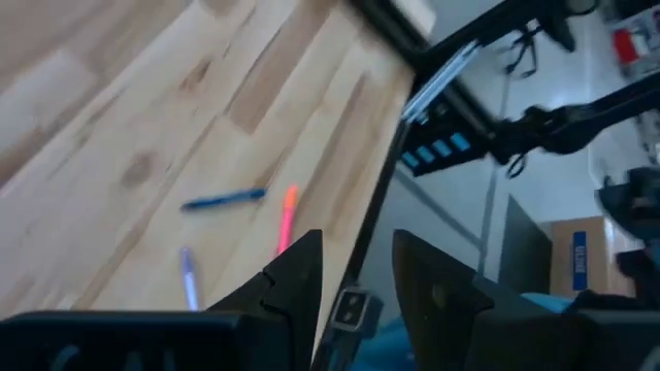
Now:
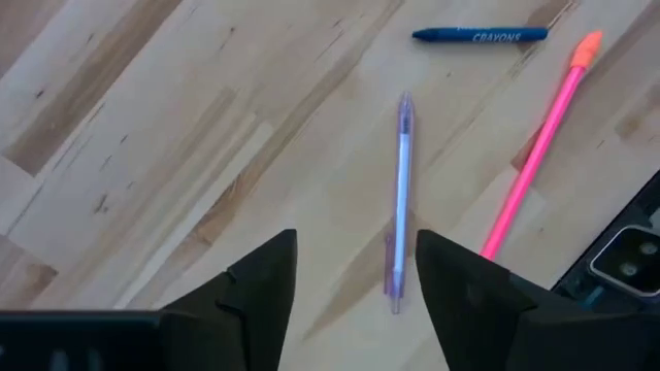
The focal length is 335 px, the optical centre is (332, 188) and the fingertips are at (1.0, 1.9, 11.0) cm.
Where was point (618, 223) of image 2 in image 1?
[342, 287]
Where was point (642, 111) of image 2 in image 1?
[332, 222]
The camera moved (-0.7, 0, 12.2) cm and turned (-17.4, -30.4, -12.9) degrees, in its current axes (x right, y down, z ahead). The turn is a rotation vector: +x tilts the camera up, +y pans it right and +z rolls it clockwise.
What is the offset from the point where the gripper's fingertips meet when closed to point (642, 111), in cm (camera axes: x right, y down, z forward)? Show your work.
Match in image 1: (332, 222)
Lens distortion: small
With the camera's turn undone = (332, 222) rotated by (17.4, 30.4, 12.9) degrees = (533, 137)
Disparity in x = 533 - 642 = -109 px
Pixels from centre = 533 - 332 = 201 px
Depth = (focal length * move right - pixels from centre * move ahead) / disparity = (335 * (-0.7) - 201 * 12.2) / (-109) = (-234.5 - 2452.2) / (-109) = -2686.7 / (-109) = 24.6 cm
Right of the camera ≈ 23.1 cm
Down from the camera ≈ -5.7 cm
From the fingertips = (right, down, depth) - fingertips = (23.1, -5.7, 24.6) - (1.0, 1.9, 11.0) = (22.1, -7.6, 13.6) cm
Is that point where the fingertips would close? no
